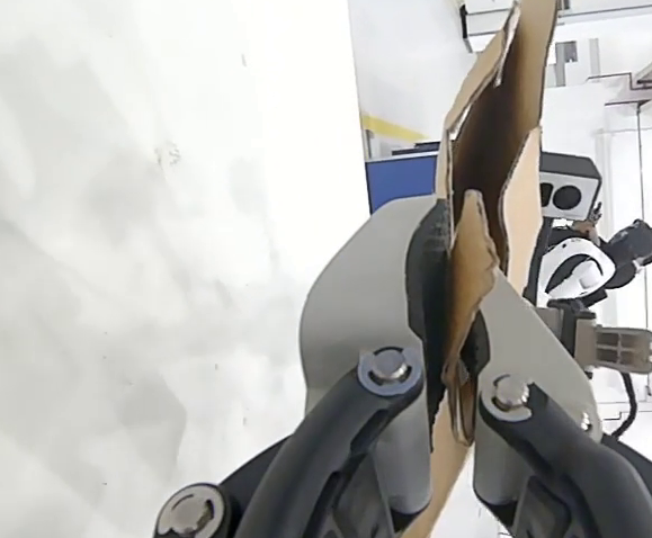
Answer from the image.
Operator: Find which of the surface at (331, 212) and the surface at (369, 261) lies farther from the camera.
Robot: The surface at (331, 212).
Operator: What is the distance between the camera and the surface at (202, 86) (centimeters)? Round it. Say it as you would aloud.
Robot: Thirty-nine centimetres.
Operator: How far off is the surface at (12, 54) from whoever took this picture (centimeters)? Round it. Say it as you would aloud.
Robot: Twenty-six centimetres.
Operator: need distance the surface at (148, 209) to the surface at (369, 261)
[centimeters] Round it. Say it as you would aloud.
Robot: Twenty-five centimetres.
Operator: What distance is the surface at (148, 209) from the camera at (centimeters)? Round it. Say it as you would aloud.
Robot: Thirty-three centimetres.
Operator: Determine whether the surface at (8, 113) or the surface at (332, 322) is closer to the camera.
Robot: The surface at (332, 322).
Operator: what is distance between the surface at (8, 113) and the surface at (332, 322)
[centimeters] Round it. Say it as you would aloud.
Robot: Twenty-one centimetres.
